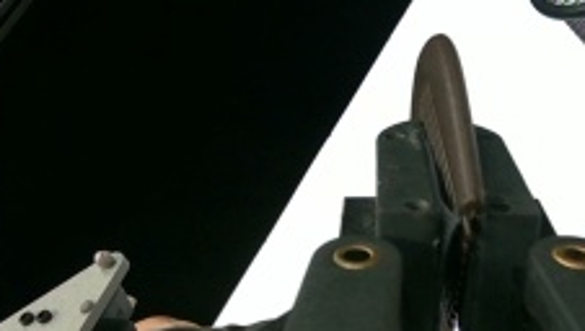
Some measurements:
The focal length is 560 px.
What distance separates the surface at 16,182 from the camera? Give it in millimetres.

~1130 mm

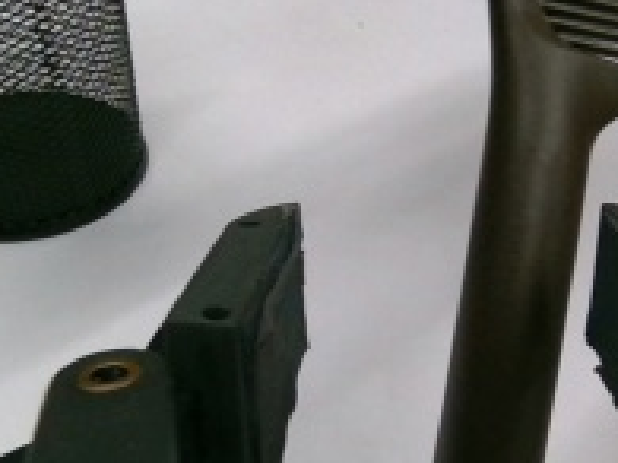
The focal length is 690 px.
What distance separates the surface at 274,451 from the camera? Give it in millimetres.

~87 mm

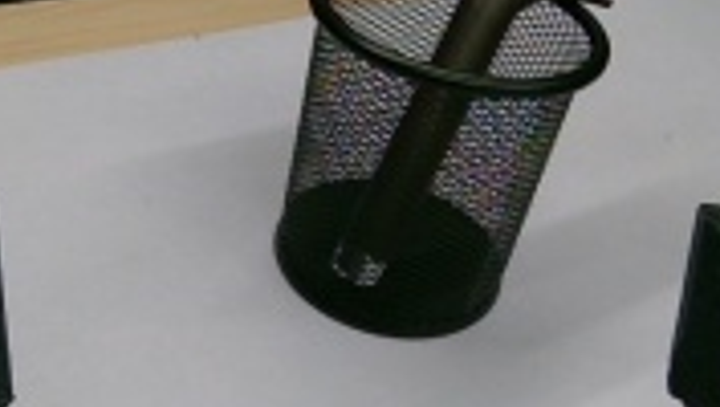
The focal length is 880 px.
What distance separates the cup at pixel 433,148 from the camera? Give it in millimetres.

~254 mm

